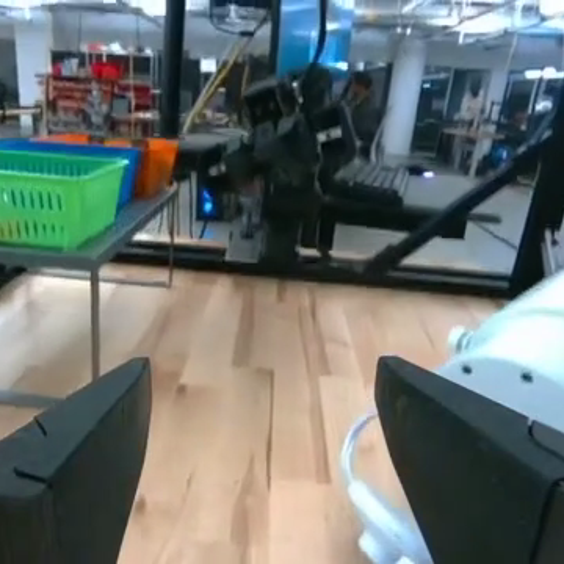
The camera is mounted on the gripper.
The green tray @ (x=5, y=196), left or right of the fingertips, and how much?
1) left: 16.4 centimetres 2) right: 16.4 centimetres
1)
How much further along its pointing direction must the tool tip go to reach the level of the green tray?
1) 26.3 centimetres 2) 69.8 centimetres 3) 42.9 centimetres 4) 113.6 centimetres
1)
